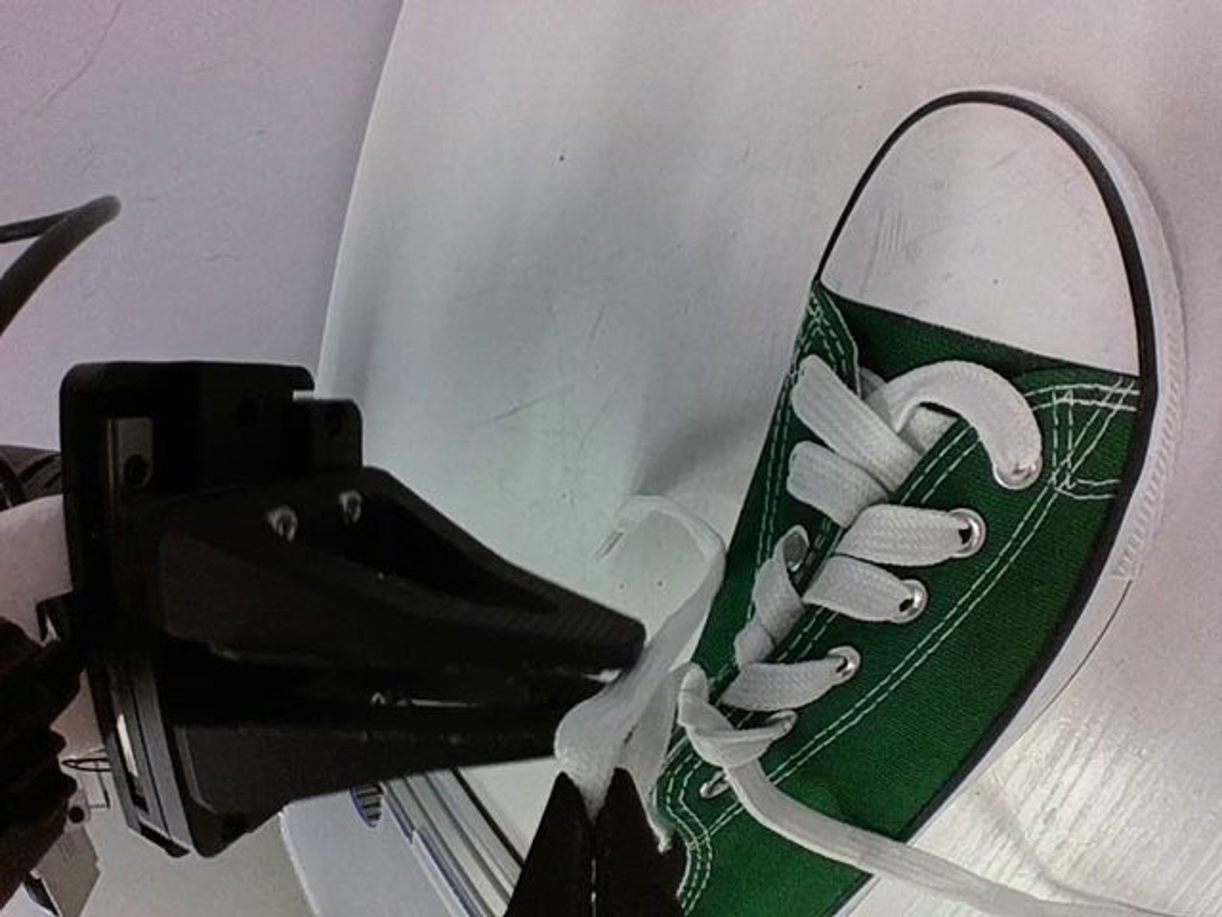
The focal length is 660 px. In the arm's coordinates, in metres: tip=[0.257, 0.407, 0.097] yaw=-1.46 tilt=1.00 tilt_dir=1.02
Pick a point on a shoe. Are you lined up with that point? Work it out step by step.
Shoe: at (948, 524)
Where the gripper would land, going straight down: (732, 744)
Offset right in the image ≈ 0.031 m
Offset up in the image ≈ 0.041 m
Image right, in the arm's axes = (cos(yaw), sin(yaw)) = (cos(-1.46), sin(-1.46)) = (0.111, -0.994)
Image up, in the arm's axes = (-sin(yaw), cos(yaw)) = (0.994, 0.111)
Move = offset right * image right + offset up * image up = 0.031 * (0.111, -0.994) + 0.041 * (0.994, 0.111) = (0.044, -0.026) m
Target = tip + move = (0.257, 0.407) + (0.044, -0.026) = (0.301, 0.381) m
Distance to move = sqrt(0.044^2 + (-0.026)^2) = 0.051 m
Lined up (within 0.02 m)? 0.051 >= 0.02, so no
